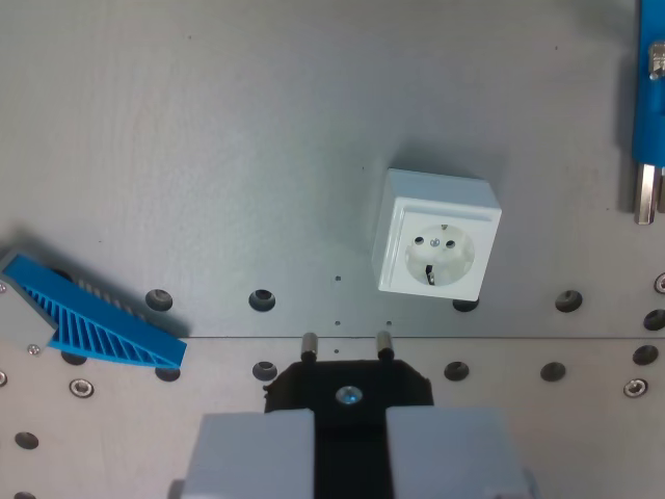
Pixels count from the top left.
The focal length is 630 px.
Would you say the point at (540, 389) or the point at (89, 145) is farther from the camera?
The point at (540, 389).
What is the distance between the point at (89, 145) and the point at (298, 150), measured point to point, in cm?
12.4 cm.
Guess how far the point at (436, 72) is from the lens. Report lengths in cm.
36.4 cm.
In this picture, how far from the camera is the point at (355, 245), in cm?
41.5 cm.
